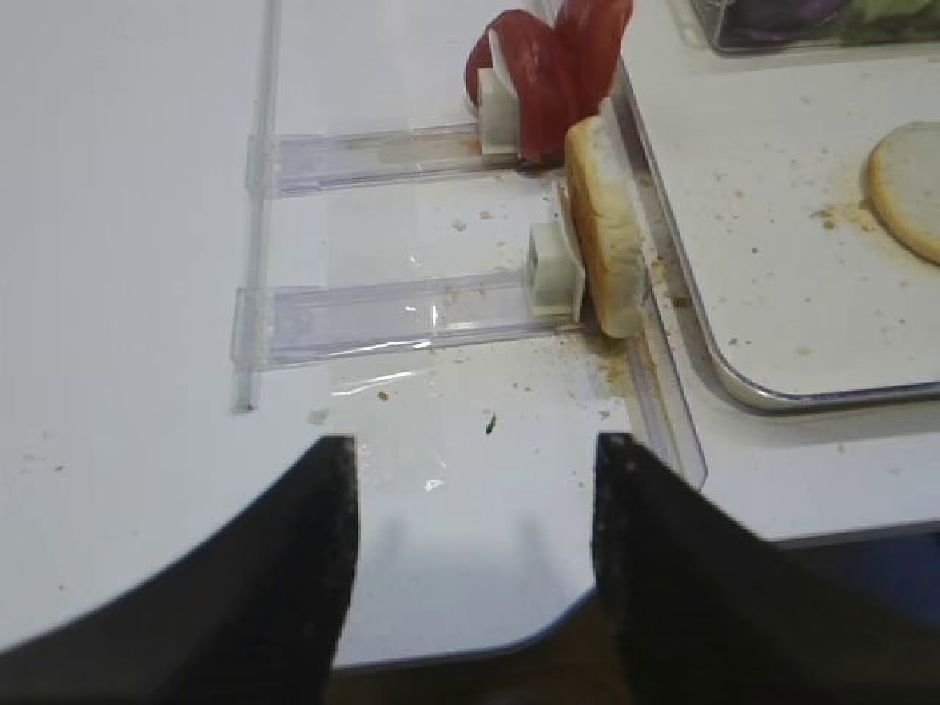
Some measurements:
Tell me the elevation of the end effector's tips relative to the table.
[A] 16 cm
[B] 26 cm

[A] 16 cm

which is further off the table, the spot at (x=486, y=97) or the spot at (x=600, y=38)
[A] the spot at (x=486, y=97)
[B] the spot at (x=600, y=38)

[B] the spot at (x=600, y=38)

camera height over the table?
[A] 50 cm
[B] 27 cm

[B] 27 cm

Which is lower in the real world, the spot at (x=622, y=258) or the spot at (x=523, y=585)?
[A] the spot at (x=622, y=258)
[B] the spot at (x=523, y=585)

[B] the spot at (x=523, y=585)

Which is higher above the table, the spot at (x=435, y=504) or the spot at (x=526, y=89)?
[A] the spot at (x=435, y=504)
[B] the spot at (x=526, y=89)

[B] the spot at (x=526, y=89)

